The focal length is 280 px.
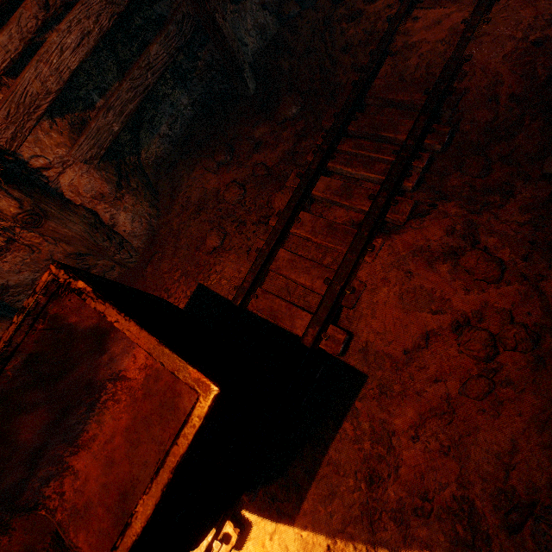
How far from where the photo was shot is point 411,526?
1.78 m

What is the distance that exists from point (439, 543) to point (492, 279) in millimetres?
1740

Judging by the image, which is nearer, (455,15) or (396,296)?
(396,296)

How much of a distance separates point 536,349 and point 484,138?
1.84m

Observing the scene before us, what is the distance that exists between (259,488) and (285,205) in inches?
89.9

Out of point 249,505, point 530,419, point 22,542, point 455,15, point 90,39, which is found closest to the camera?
point 22,542

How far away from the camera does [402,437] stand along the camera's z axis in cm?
193

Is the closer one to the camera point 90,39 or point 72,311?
point 72,311

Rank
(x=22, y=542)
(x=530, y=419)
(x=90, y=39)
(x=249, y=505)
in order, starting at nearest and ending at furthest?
(x=22, y=542)
(x=530, y=419)
(x=249, y=505)
(x=90, y=39)

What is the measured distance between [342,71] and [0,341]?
3808 millimetres

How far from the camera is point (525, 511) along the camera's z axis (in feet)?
5.46

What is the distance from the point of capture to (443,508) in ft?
5.87

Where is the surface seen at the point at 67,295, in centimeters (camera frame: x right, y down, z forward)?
(-99, 9, 131)

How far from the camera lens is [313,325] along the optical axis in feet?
7.01

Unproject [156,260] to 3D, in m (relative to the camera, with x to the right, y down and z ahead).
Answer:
(-1.32, -0.17, 3.06)

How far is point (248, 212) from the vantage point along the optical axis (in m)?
2.93

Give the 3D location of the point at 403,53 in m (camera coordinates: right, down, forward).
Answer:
(1.28, -2.25, 2.78)

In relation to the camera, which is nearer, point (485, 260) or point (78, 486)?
point (78, 486)

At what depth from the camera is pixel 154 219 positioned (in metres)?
3.23

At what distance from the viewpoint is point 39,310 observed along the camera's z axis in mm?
1228

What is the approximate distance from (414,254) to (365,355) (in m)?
0.89

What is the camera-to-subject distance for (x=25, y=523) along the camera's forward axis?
1.56m

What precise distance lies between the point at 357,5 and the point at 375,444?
4692 millimetres
